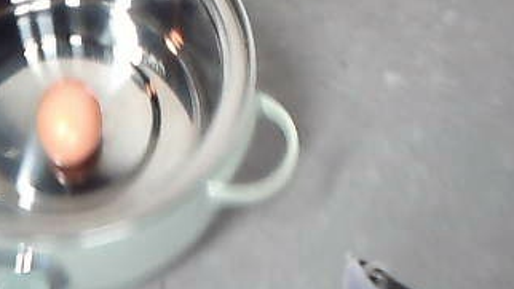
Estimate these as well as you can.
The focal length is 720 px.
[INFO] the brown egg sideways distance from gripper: 7.1 cm left
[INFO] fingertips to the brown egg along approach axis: 30.9 cm
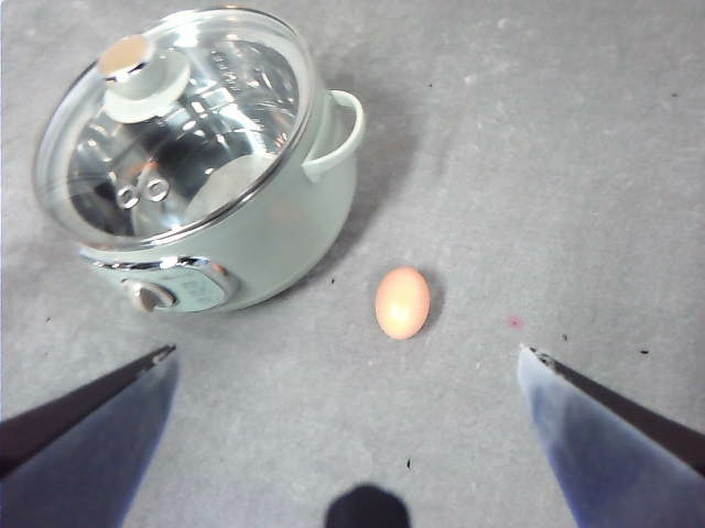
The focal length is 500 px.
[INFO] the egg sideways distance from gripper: 3.2 cm right
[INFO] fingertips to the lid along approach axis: 35.7 cm
